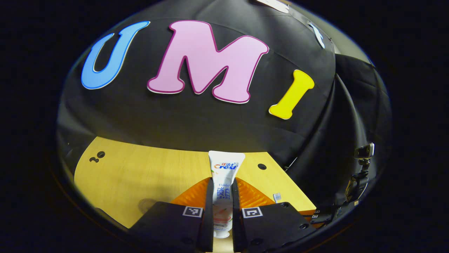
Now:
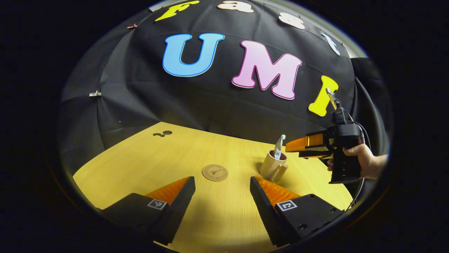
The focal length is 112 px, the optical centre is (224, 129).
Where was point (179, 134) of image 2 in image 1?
[112, 155]
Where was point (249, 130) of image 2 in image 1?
[188, 143]
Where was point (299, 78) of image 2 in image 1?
[260, 72]
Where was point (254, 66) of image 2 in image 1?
[184, 57]
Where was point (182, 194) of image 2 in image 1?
on the gripper
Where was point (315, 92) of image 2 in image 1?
[281, 91]
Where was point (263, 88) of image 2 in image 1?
[198, 90]
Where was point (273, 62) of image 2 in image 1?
[218, 49]
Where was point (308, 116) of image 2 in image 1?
[268, 120]
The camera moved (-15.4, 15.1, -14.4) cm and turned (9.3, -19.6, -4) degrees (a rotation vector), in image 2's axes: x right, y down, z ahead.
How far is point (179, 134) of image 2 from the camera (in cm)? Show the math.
Same point in image 1: (112, 155)
Lens distortion: too large to triangulate
Depth by eye ≈ 57.8 cm
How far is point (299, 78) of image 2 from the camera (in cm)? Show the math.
Same point in image 1: (260, 72)
Lens distortion: too large to triangulate
Depth by eye ≈ 47.4 cm
